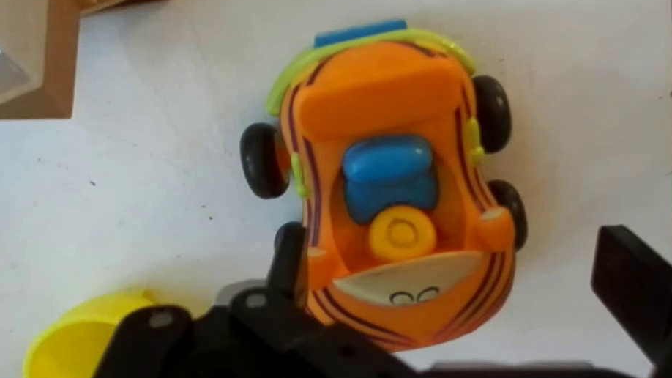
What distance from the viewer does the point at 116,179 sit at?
21.9 cm

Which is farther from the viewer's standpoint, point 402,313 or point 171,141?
point 171,141

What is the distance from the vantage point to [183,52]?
202 mm

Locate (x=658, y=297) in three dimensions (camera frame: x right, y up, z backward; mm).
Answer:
(77, -26, -126)

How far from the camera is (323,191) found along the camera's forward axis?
0.17 m

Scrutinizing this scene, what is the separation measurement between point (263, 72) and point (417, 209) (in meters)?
0.08

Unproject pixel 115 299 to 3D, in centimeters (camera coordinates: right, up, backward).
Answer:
(-9.1, -4.6, -22.8)

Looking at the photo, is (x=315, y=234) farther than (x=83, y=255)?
No

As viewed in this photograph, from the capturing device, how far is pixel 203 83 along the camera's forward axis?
0.21 m

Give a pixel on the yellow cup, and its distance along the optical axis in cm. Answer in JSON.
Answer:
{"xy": [107, 310], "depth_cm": 21.1}

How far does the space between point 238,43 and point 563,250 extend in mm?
161

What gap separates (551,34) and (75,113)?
0.18 m

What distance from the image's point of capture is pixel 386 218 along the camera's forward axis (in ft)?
0.54

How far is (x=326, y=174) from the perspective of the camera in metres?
0.16

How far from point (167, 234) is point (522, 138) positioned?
15.1cm

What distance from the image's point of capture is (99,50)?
20.2cm

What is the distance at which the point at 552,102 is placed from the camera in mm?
208

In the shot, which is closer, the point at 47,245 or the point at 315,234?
the point at 315,234
